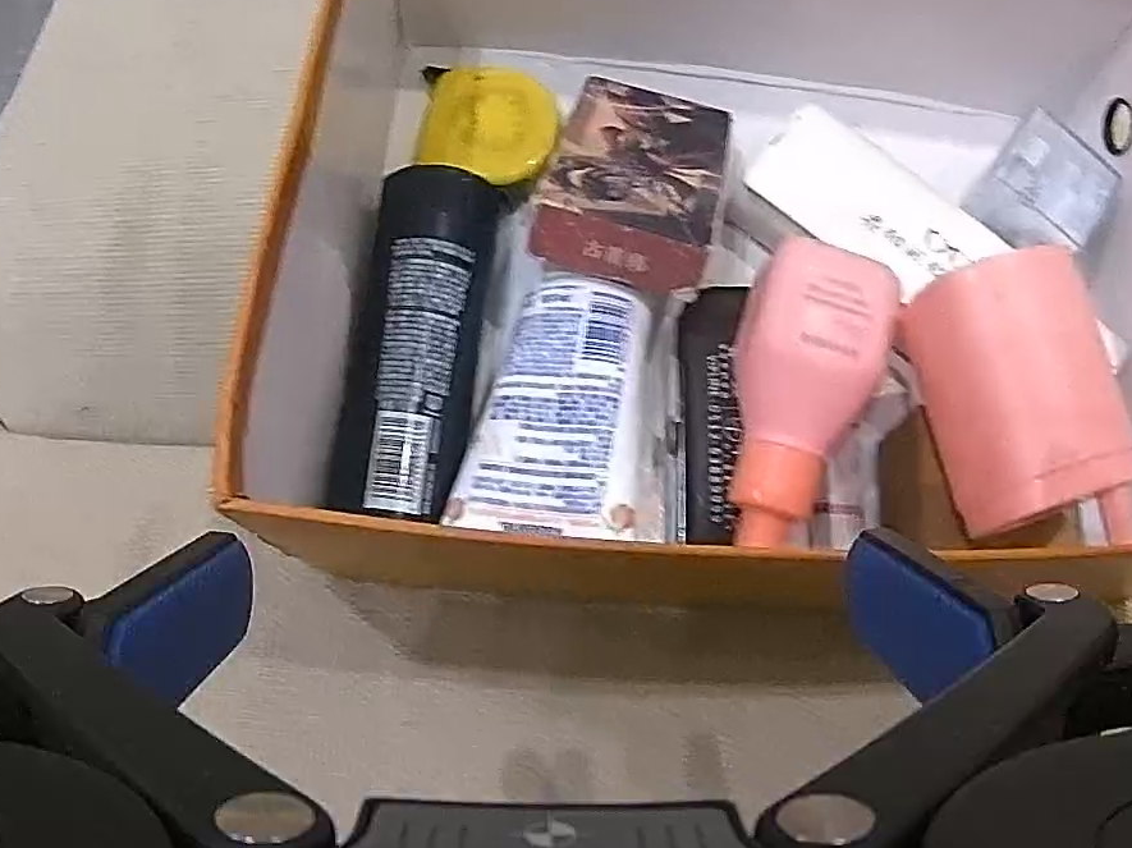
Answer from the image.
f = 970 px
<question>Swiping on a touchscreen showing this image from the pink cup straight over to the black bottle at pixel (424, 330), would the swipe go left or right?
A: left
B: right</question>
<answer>A</answer>
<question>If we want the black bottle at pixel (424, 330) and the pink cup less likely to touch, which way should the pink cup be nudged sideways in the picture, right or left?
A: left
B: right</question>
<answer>B</answer>
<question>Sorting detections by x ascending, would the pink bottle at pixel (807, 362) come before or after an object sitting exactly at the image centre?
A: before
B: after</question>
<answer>B</answer>
